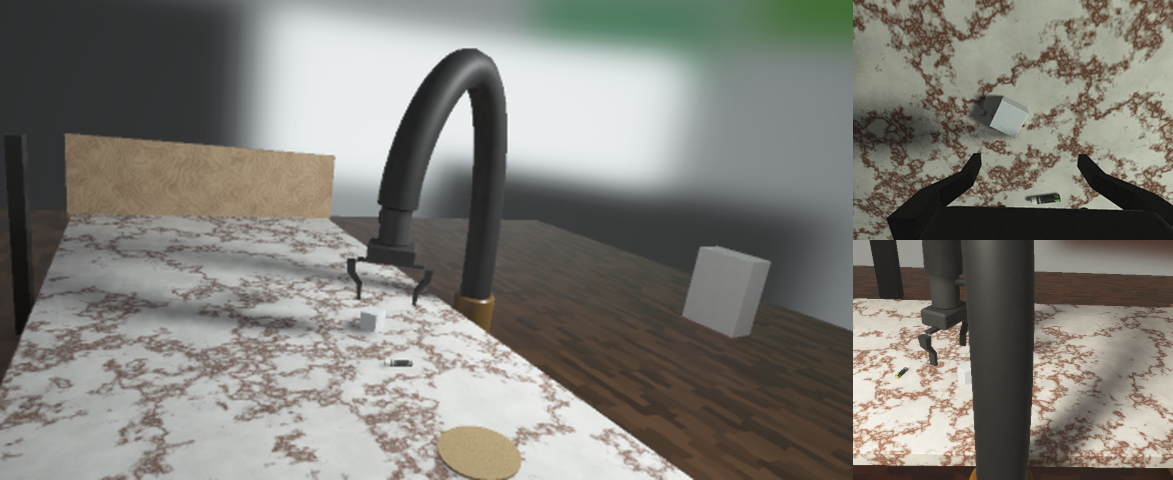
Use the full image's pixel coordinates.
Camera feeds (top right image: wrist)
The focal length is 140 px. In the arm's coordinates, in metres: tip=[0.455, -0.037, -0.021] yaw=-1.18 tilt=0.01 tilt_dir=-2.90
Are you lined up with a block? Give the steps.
Block: pixel (1009, 117)
Going straight down, the gripper lands at: (1025, 133)
Offset right in the image ≈ -0.020 m
Offset up in the image ≈ 0.033 m
Image right, in the arm's axes = (cos(yaw), sin(yaw)) = (cos(-1.18), sin(-1.18)) = (0.381, -0.925)
Image up, in the arm's axes = (-sin(yaw), cos(yaw)) = (0.925, 0.381)
Move = offset right × image right + offset up × image up = -0.020 × (0.381, -0.925) + 0.033 × (0.925, 0.381) = (0.023, 0.031) m
Goal = tip + move = (0.455, -0.037) + (0.023, 0.031) = (0.478, -0.006) m
Distance to move = √(0.023² + 0.031²) = 0.039 m
Lined up (within 0.02 m)? 0.039 ≥ 0.02, so no
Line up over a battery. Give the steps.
Battery: pixel (1045, 199)
Going straight down, the gripper lands at: (1025, 133)
Offset right in the image ≈ 0.032 m
Offset up in the image ≈ -0.105 m
Image right, in the arm's axes = (cos(yaw), sin(yaw)) = (cos(-1.18), sin(-1.18)) = (0.381, -0.925)
Image up, in the arm's axes = (-sin(yaw), cos(yaw)) = (0.925, 0.381)
Move = offset right × image right + offset up × image up = 0.032 × (0.381, -0.925) + (-0.105) × (0.925, 0.381) = (-0.085, -0.070) m
Goal = tip + move = (0.455, -0.037) + (-0.085, -0.070) = (0.370, -0.107) m
Distance to move = √((-0.085)² + (-0.070)²) = 0.110 m
Lined up already (within 0.02 m)? 0.110 ≥ 0.02, so no
